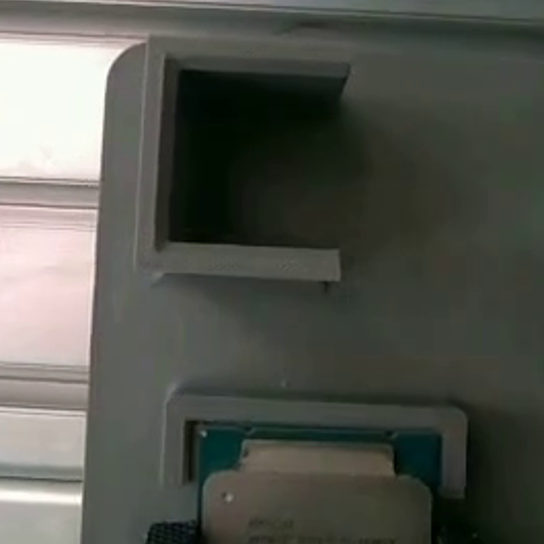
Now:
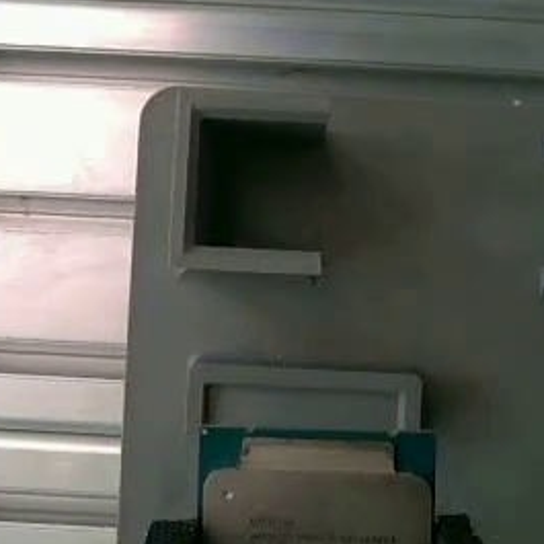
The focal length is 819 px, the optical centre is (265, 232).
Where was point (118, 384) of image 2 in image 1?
[79, 418]
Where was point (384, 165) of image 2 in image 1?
[416, 140]
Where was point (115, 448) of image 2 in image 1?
[76, 497]
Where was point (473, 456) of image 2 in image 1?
[529, 510]
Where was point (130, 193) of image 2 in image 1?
[95, 176]
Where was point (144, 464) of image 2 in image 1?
[111, 514]
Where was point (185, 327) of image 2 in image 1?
[163, 346]
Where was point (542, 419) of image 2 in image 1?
out of view
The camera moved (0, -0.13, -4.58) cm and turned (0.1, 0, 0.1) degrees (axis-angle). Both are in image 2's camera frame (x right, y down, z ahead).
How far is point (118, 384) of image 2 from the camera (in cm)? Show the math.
In image 1: (79, 418)
Lens distortion: small
Corrected for the turn = (79, 418) rotated by (-0.1, 0, -0.1) degrees = (79, 420)
Shift in x = 79 - 118 = -39 px
Pixels from centre = 79 - 265 = -186 px
Depth = (focal length * move right - pixels from centre * move ahead) / shift = (819 * 0 - (-186) * (-4.58)) / (-39) = (0 - 851.88) / (-39) = -851.88 / (-39) = 21.8 cm
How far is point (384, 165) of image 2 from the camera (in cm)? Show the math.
In image 1: (416, 140)
Lens distortion: small
Corrected for the turn = (416, 140) rotated by (-0.1, 0, -0.1) degrees = (416, 141)
Shift in x = 416 - 384 = 32 px
Pixels from centre = 416 - 265 = 151 px
Depth = (focal length * move right - pixels from centre * move ahead) / shift = (819 * 0 - 151 * (-4.58)) / 32 = (0 - (-691.58)) / 32 = 691.58 / 32 = 21.6 cm
